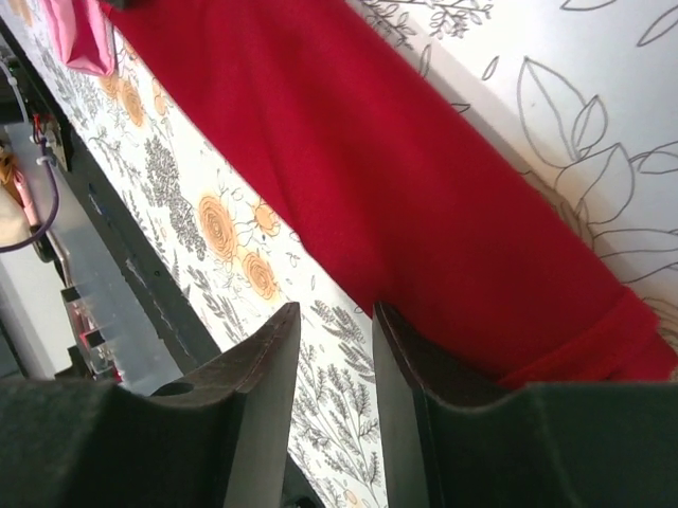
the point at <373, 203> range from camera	13.1 centimeters
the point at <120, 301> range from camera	52.4 centimeters
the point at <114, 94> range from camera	28.2 centimeters
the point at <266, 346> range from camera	10.1 centimeters
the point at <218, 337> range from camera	30.3 centimeters
